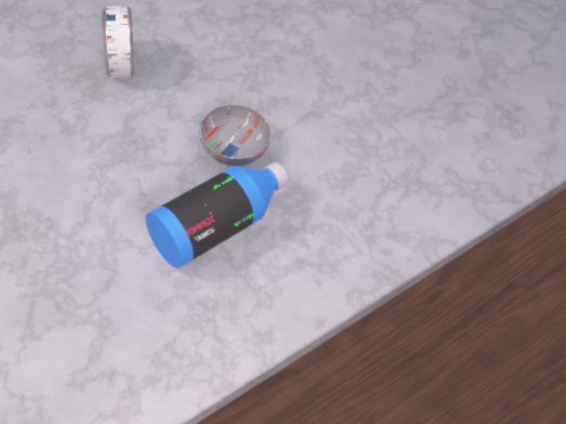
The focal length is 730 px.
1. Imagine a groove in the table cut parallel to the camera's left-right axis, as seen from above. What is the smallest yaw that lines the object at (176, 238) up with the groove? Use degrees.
40
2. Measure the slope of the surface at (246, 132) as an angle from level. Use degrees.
1
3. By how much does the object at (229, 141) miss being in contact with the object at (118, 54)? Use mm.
108
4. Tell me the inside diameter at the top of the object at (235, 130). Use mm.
82
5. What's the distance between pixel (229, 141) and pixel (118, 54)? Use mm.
167
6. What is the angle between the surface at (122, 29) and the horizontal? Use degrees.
28
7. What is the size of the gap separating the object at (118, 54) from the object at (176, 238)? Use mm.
191
